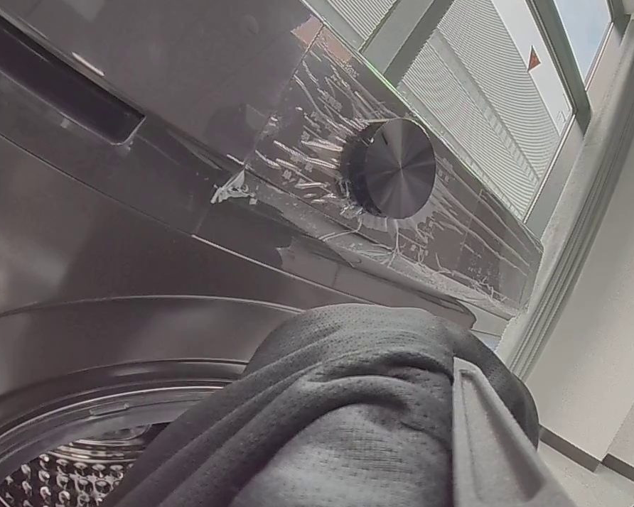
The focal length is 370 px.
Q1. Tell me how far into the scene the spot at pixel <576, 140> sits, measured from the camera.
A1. 164.8 cm

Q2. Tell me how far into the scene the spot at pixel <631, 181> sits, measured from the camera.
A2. 178.8 cm

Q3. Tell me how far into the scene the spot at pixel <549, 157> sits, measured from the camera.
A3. 171.5 cm

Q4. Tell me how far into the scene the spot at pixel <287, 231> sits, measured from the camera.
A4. 20.1 cm

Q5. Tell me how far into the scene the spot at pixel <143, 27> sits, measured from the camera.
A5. 12.6 cm

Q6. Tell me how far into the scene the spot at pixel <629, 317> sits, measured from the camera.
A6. 168.5 cm

